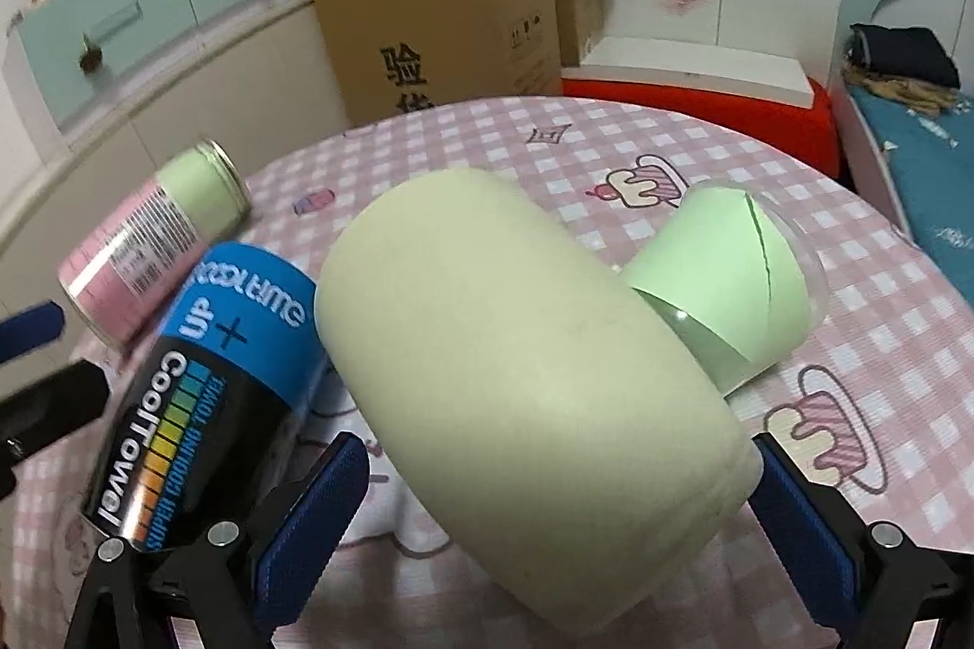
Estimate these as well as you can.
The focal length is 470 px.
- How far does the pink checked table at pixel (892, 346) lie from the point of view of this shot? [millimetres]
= 155
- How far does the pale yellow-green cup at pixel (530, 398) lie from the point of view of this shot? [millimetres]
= 80
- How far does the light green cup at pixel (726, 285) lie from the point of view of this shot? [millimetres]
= 117
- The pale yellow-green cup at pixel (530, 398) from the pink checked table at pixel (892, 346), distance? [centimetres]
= 16.4
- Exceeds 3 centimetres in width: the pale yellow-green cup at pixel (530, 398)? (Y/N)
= Y
